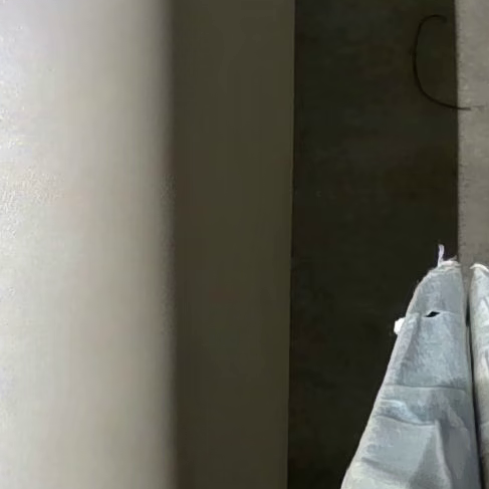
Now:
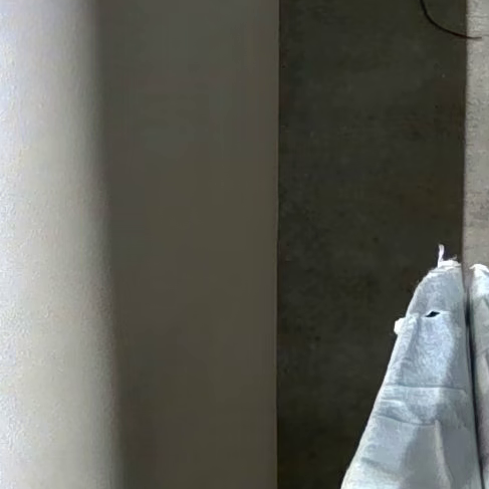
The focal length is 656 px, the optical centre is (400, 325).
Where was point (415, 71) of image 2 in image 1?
[411, 138]
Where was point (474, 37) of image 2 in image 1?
[464, 108]
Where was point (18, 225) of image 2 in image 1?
[108, 217]
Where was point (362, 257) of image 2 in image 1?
[365, 306]
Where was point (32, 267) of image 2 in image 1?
[117, 250]
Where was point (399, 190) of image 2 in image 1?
[398, 244]
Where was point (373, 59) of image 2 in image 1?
[373, 128]
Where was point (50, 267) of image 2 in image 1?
[131, 251]
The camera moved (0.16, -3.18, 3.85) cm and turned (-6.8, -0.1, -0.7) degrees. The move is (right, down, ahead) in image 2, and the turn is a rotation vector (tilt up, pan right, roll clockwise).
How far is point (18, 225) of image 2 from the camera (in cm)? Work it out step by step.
In image 1: (108, 217)
Lens distortion: small
Without the rotation = (108, 217) rotated by (6.8, 0.1, 0.7) degrees = (103, 131)
Shift in y = 131 - 225 = -94 px
Pixels from centre = 131 - 325 = -194 px
Depth = (focal length · move down - pixels from centre · move ahead) / shift = (656 · (-3.18) - (-194) · 3.85) / (-94) = (-2086.08 - (-746.9)) / (-94) = -1339.18 / (-94) = 14.2 cm
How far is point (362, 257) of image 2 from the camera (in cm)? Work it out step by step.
In image 1: (365, 306)
Lens distortion: small
Without the rotation = (365, 306) rotated by (6.8, 0.1, 0.7) degrees = (367, 227)
Shift in y = 227 - 257 = -30 px
Pixels from centre = 227 - 325 = -98 px
Depth = (focal length · move down - pixels from centre · move ahead) / shift = (656 · (-3.18) - (-98) · 3.85) / (-30) = (-2086.08 - (-377.3)) / (-30) = -1708.78 / (-30) = 57.0 cm
